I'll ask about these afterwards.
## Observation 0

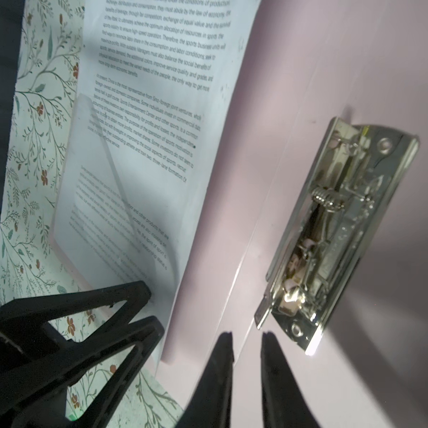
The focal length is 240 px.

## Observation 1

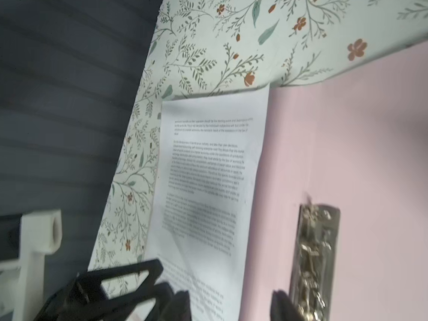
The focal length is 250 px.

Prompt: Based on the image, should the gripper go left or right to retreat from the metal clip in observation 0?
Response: Left.

